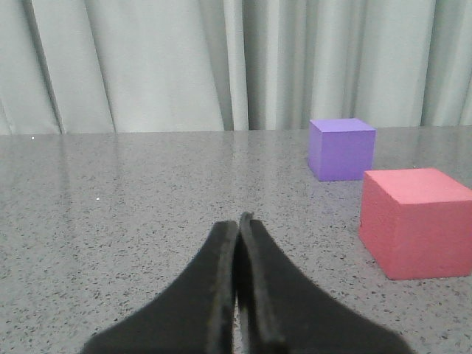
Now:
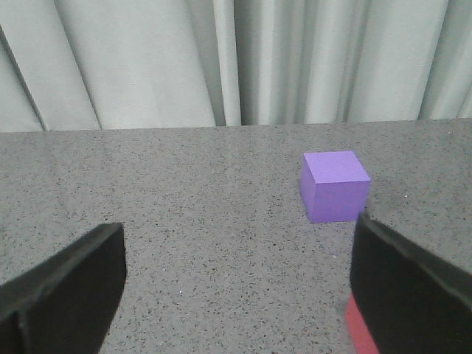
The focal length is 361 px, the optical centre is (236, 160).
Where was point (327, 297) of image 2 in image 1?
[339, 224]
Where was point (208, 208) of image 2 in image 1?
[216, 173]
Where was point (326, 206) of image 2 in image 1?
[333, 159]
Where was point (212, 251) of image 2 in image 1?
[220, 197]
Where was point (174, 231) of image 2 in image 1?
[181, 186]
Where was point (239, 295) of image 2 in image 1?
hidden
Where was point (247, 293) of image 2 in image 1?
hidden
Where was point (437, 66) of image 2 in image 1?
[432, 74]
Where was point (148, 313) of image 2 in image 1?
[152, 233]
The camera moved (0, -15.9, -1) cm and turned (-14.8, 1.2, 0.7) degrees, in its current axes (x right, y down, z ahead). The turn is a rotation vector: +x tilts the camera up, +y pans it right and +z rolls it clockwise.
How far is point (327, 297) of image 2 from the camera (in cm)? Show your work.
In image 1: (339, 224)
Lens distortion: small
Corrected for the turn = (339, 224) rotated by (14.8, -1.2, -0.7) degrees = (330, 129)
Disparity in y = 129 − 297 = -168 px
Pixels from centre = 129 − 160 = -31 px
Depth = (focal length × move down − pixels from centre × move ahead) / disparity = (361 × (-15.9) − (-31) × (-1)) / (-168) = (-5739.9 − 31) / (-168) = -5770.9 / (-168) = 34.4 cm
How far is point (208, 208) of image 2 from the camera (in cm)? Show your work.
In image 1: (216, 173)
Lens distortion: small
Corrected for the turn = (216, 173) rotated by (14.8, -1.2, -0.7) degrees = (207, 79)
Disparity in y = 79 − 208 = -129 px
Pixels from centre = 79 − 160 = -81 px
Depth = (focal length × move down − pixels from centre × move ahead) / disparity = (361 × (-15.9) − (-81) × (-1)) / (-129) = (-5739.9 − 81) / (-129) = -5820.9 / (-129) = 45.1 cm
